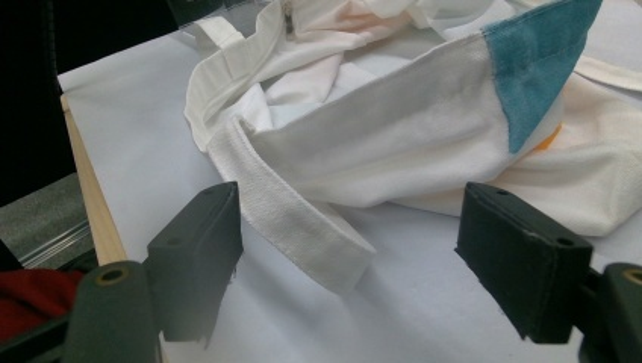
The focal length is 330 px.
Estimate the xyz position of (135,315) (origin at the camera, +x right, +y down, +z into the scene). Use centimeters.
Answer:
(-3.0, 2.2, 5.2)

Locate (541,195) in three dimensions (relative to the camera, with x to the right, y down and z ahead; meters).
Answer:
(0.115, 0.008, 0.170)

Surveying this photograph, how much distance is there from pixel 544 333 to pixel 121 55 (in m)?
0.62

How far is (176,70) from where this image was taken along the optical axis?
423 millimetres

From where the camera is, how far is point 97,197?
0.872 ft

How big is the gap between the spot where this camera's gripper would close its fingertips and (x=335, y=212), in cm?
7.9

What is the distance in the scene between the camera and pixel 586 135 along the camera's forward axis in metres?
0.20

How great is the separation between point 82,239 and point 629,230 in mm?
1427

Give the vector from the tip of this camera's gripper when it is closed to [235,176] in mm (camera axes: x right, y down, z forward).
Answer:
(-45, -9, 27)

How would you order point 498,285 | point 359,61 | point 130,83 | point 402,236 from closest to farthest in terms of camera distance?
1. point 498,285
2. point 402,236
3. point 359,61
4. point 130,83

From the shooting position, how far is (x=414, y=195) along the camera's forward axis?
169 mm

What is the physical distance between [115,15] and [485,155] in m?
1.18

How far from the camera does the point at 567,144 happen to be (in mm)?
198

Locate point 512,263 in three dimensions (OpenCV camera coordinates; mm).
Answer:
(45, 19, 77)

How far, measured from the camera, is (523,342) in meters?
0.13

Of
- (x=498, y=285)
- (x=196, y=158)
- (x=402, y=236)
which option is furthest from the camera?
(x=196, y=158)

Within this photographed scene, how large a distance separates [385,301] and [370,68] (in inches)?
9.22

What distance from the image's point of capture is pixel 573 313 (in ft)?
0.23

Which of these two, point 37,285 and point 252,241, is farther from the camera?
point 37,285

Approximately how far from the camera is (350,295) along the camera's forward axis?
15.8 centimetres

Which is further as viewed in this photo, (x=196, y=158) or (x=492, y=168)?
(x=196, y=158)

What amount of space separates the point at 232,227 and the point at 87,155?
1.005ft

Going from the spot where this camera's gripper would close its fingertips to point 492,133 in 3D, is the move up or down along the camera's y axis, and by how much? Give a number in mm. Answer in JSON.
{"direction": "up", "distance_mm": 29}

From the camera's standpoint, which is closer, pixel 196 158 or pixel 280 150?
pixel 280 150

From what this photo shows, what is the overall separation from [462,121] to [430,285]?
7.8 centimetres

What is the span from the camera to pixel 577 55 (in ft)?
0.54

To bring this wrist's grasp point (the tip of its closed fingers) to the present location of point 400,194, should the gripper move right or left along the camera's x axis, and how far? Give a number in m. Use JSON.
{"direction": "right", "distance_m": 0.032}
